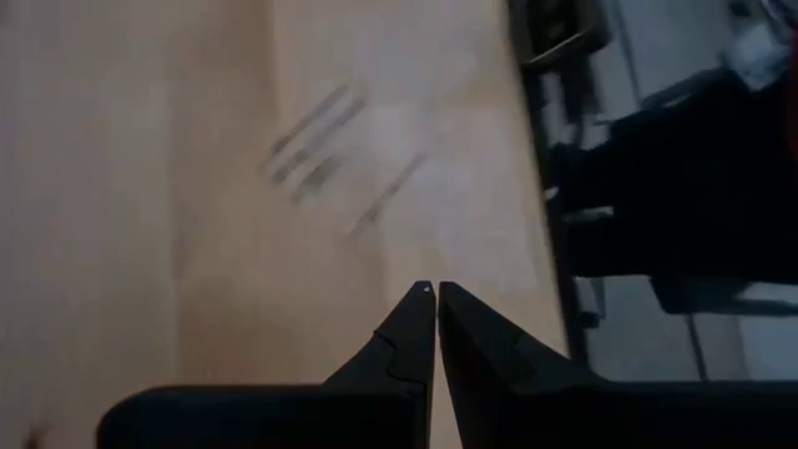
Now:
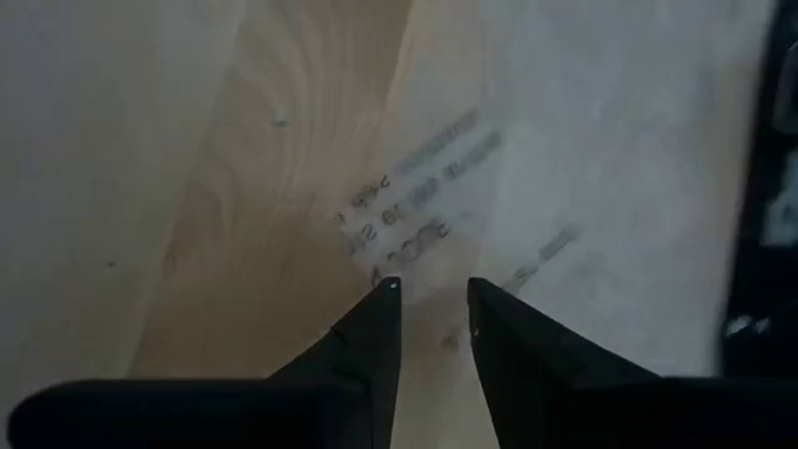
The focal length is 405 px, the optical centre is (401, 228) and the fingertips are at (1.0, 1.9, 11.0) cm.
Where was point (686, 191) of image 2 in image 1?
[485, 113]
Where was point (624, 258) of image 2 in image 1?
[459, 166]
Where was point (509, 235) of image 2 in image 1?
[384, 161]
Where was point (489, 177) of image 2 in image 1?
[364, 125]
